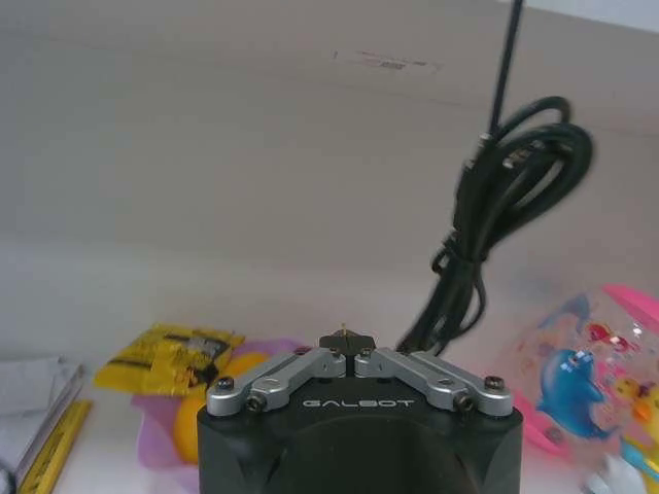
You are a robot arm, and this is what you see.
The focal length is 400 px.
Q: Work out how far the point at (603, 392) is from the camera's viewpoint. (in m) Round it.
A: 0.40 meters from the camera.
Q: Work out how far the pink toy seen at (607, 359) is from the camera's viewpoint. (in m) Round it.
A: 0.41 meters from the camera.
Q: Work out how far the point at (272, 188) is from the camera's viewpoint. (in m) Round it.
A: 0.45 meters from the camera.
